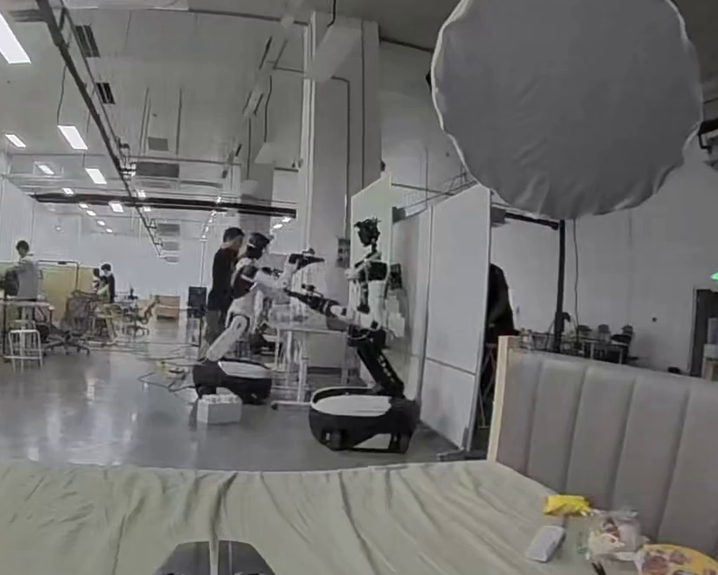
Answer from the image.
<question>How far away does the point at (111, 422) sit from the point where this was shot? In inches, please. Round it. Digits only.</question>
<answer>124</answer>
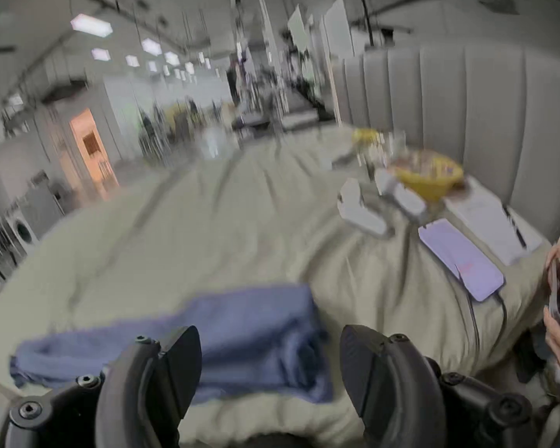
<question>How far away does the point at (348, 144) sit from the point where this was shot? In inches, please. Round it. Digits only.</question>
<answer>31</answer>
